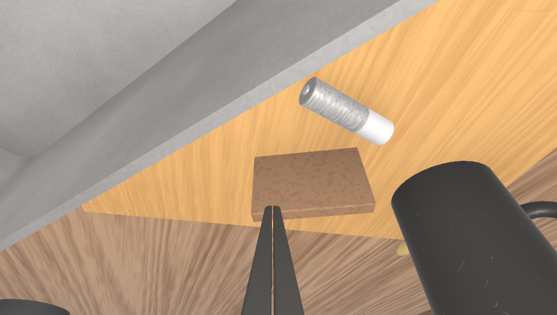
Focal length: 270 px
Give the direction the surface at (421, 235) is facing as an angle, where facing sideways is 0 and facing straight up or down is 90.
about 0 degrees
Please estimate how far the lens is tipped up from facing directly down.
about 45 degrees
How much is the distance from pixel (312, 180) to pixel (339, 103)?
about 4.4 centimetres
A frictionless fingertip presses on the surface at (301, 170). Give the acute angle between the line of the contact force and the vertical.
about 90 degrees
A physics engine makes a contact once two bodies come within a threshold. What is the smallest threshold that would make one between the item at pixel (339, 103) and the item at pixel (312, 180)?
about 1.1 centimetres
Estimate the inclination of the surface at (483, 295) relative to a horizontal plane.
about 90 degrees
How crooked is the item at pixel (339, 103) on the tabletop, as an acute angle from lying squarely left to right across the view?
about 31 degrees
